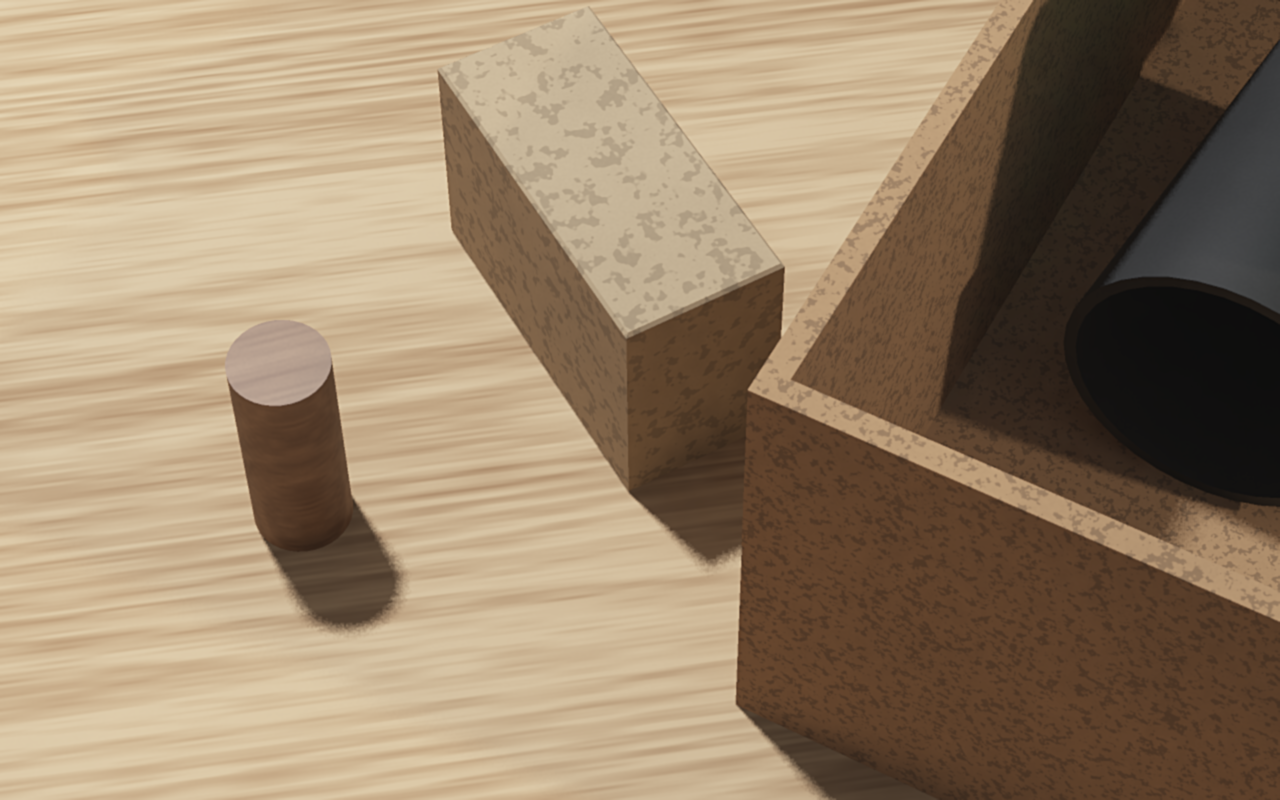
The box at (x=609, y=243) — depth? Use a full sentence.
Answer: The photo places the box at (x=609, y=243) at a depth of 68.7 centimeters.
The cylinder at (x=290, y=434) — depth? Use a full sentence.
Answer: The photo places the cylinder at (x=290, y=434) at a depth of 67.5 centimeters.
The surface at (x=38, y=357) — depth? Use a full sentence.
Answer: The photo places the surface at (x=38, y=357) at a depth of 74.6 centimeters.
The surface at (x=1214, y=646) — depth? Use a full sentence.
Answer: The photo places the surface at (x=1214, y=646) at a depth of 57.7 centimeters.
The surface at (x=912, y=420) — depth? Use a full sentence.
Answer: The photo places the surface at (x=912, y=420) at a depth of 70.9 centimeters.
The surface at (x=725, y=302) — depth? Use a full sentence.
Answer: The photo places the surface at (x=725, y=302) at a depth of 68.3 centimeters.
